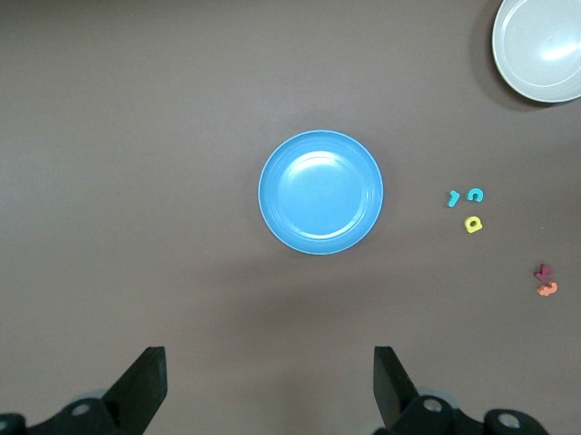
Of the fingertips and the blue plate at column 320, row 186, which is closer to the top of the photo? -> The blue plate at column 320, row 186
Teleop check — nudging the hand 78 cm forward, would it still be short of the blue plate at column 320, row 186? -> No
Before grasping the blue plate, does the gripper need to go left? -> No
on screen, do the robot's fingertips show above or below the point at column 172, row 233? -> Below
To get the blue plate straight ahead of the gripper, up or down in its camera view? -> up
